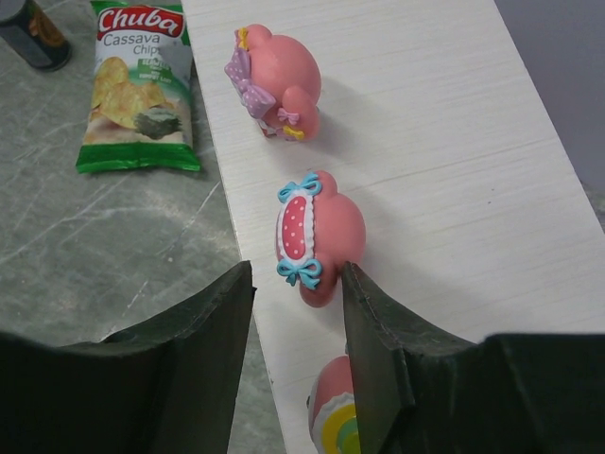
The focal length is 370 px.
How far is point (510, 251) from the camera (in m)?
0.202
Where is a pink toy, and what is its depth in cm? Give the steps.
Pixel: (271, 70)
Endpoints: (231, 80), (321, 84)
Size in the image = √((321 − 231)² + (84 − 80)²) = 90 px
Actual size ≈ 4.1 cm
Distance = focal length × actual size ÷ size in the image = 370 × 4.1 ÷ 90 = 16.9 cm
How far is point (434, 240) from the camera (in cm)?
20.2
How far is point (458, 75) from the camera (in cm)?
22.8
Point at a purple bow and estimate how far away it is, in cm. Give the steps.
Pixel: (257, 99)
Endpoints: (232, 56), (265, 113)
Size in the image = √((265 − 232)² + (113 − 56)²) = 66 px
Actual size ≈ 2.8 cm
Distance = focal length × actual size ÷ size in the image = 370 × 2.8 ÷ 66 = 15.7 cm
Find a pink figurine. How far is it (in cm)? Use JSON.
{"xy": [333, 415], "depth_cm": 12.8}
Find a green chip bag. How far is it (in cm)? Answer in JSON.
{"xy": [139, 118], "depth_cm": 51.4}
